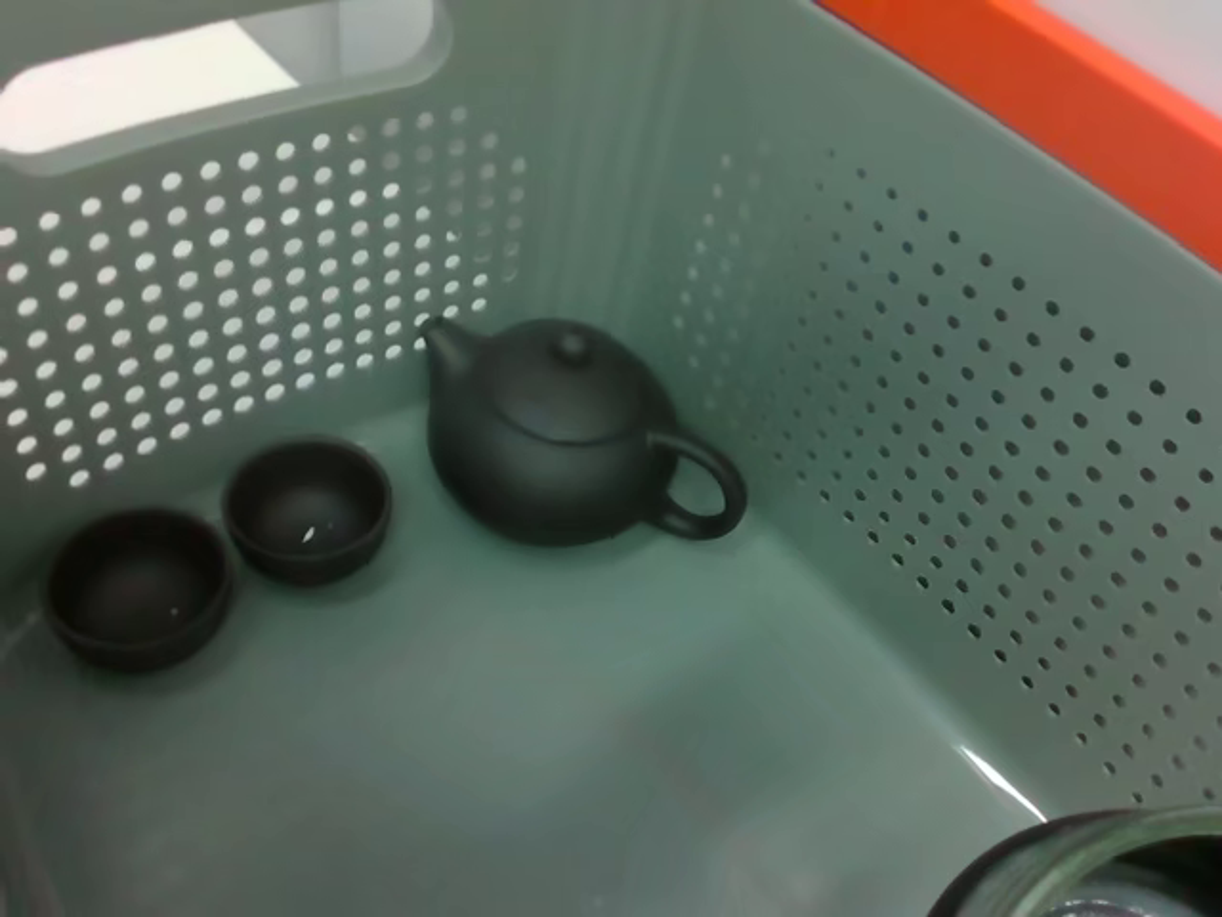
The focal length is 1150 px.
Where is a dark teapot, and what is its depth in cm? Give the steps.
Position in the image: (554, 449)
Opposite edges: (428, 432), (692, 432)
Apparent span = 692 - 428 = 264 px
True span ≈ 8.3 cm
Distance from the camera = focal length × true span / apparent span = 1150 × 8.3 / 264 = 36.2 cm
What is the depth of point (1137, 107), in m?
0.246
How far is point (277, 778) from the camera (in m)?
0.308
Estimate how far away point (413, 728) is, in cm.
32.4
